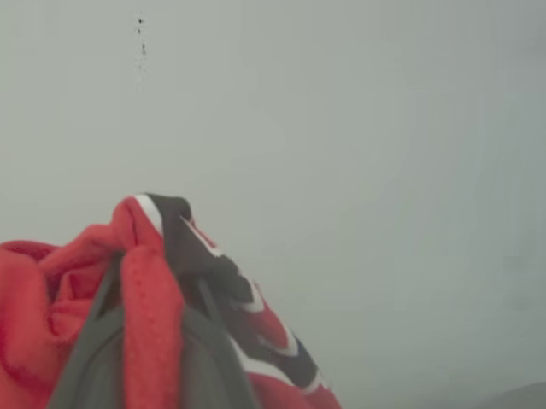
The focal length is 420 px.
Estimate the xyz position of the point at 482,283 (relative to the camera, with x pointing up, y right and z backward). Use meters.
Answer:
(-0.121, 0.310, -0.713)

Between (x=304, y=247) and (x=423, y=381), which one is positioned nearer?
(x=304, y=247)

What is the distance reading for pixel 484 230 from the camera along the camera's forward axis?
69.8 cm

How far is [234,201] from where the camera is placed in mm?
498

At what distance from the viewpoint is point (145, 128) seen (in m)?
0.44

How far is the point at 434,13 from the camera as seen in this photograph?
1.940ft

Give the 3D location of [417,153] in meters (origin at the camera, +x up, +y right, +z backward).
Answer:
(0.067, 0.185, -0.614)

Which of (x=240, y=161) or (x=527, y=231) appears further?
(x=527, y=231)

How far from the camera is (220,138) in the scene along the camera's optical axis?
0.48 m

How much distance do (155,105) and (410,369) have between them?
531mm

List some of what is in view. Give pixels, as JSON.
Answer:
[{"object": "garment", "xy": [12, 371]}]

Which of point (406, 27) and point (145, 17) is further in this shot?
point (406, 27)

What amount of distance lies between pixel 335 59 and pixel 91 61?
0.28 meters

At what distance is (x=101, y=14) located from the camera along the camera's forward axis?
0.40 metres

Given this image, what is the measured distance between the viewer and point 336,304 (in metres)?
0.59

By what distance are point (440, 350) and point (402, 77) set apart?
407mm

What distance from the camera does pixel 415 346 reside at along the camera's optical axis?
0.67 metres

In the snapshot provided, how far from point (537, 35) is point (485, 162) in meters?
0.19
